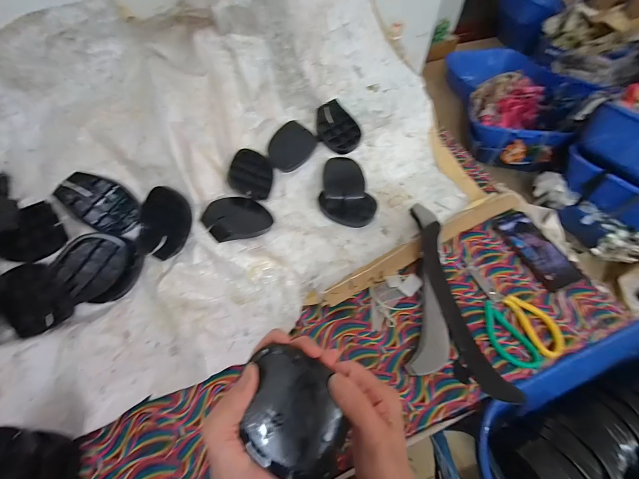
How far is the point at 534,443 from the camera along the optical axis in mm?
407

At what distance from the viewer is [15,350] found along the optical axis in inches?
16.76

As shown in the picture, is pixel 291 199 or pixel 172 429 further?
pixel 291 199

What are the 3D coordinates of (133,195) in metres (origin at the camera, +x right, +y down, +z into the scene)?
(-0.332, -0.079, 0.506)

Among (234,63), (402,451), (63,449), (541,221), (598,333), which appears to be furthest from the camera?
(541,221)

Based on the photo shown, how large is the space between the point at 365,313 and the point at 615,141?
1.514m

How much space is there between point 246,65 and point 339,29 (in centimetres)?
22.3

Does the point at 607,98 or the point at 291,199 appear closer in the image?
the point at 291,199

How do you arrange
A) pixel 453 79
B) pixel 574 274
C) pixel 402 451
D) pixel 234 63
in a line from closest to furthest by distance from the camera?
pixel 402 451 → pixel 574 274 → pixel 234 63 → pixel 453 79

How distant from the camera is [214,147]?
21.21 inches

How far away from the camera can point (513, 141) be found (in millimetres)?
1504

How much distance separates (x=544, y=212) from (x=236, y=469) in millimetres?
762

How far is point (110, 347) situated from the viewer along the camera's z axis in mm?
425

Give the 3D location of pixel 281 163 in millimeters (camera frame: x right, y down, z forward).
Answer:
(-82, -161, 603)

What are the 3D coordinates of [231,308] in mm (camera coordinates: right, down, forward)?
(-146, 114, 470)

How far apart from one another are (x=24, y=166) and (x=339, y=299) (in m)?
0.658

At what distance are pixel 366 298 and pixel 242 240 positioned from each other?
0.776ft

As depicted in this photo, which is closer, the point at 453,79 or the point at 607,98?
the point at 607,98

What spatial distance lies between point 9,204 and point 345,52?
0.716m

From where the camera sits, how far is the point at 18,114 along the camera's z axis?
1.875 ft

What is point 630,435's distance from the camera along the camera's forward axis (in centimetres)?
49.2

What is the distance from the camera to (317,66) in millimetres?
614

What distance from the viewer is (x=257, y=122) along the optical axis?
1.996ft
